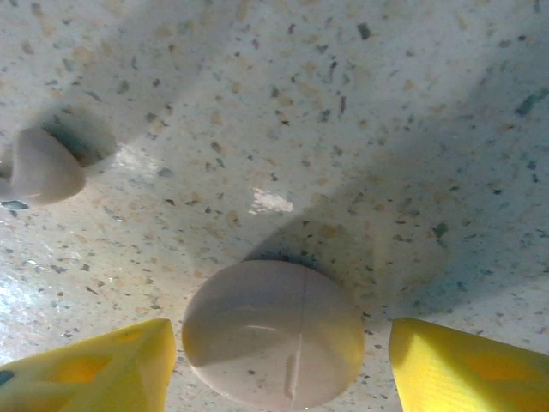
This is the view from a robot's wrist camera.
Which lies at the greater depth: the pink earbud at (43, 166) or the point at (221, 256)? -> The point at (221, 256).
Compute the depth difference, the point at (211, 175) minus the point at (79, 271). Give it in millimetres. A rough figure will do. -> About -23 millimetres.
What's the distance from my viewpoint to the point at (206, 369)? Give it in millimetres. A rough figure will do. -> About 84 millimetres.
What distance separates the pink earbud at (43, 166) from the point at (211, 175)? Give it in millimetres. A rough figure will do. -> About 36 millimetres.
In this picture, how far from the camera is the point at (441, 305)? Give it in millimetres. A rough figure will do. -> About 94 millimetres.
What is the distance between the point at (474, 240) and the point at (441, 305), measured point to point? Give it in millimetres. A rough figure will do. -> About 24 millimetres.
